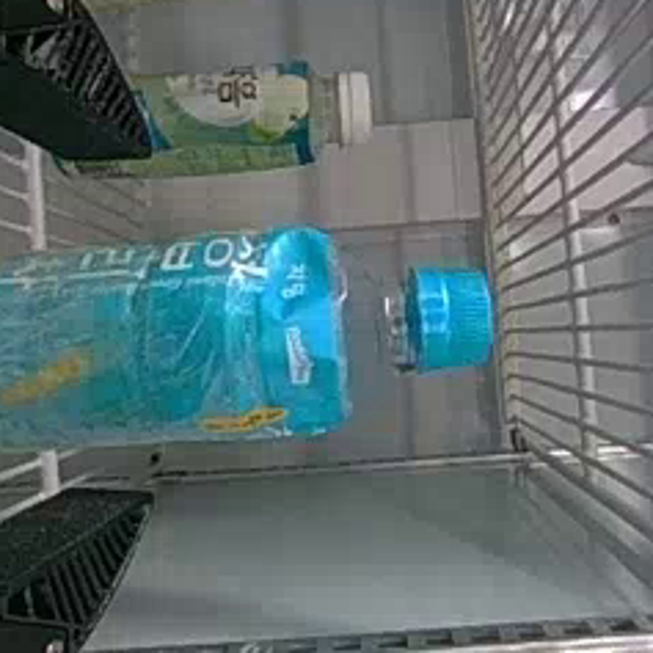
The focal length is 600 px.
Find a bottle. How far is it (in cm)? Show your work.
Position in the image: (246, 119)
Edge pixels: (211, 75), (221, 171)
Span in the image = sqrt((221 - 211)**2 + (171 - 75)**2) = 97 px
Actual span ~ 5.2 cm
Distance = focal length * actual span / span in the image = 600 * 5.2 / 97 = 32.2 cm
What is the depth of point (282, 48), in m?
0.505
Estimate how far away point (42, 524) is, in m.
0.136
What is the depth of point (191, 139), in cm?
32.3
